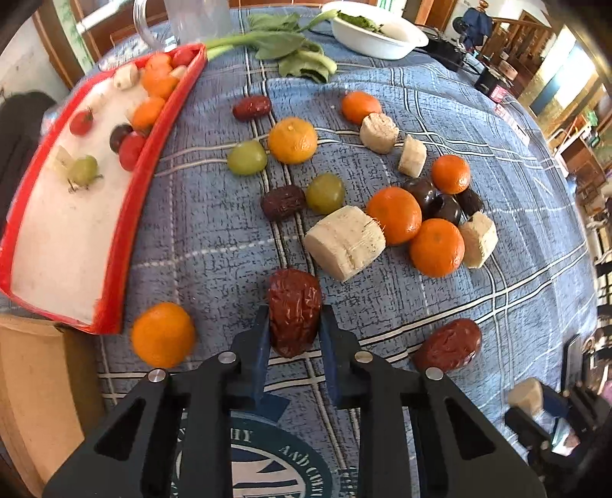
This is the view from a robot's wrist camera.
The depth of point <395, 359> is 119mm.
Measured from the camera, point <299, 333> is 105mm away.
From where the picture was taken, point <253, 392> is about 65mm away.
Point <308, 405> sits 111mm from the camera.
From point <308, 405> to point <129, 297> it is 129mm.
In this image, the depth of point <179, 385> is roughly 65mm.
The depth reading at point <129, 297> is 124mm.
